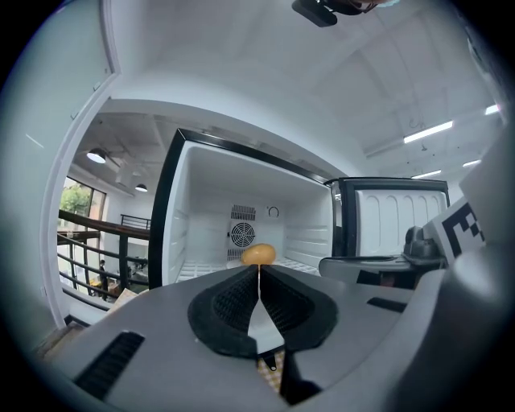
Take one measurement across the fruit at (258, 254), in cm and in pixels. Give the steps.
Actual size ≈ 8.1 cm
Edge pixels: (242, 254), (275, 254)
Size in the image = 275 − 242 = 33 px
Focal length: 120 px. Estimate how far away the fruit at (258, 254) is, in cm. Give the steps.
Depth = focal length × actual size ÷ size in the image = 120 × 8.1 ÷ 33 = 29.5 cm
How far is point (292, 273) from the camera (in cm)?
8.9
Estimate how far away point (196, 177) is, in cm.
26.8
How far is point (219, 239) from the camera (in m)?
0.374
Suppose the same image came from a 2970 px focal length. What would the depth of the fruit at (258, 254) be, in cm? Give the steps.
Depth = focal length × actual size ÷ size in the image = 2970 × 8.1 ÷ 33 = 729.0 cm
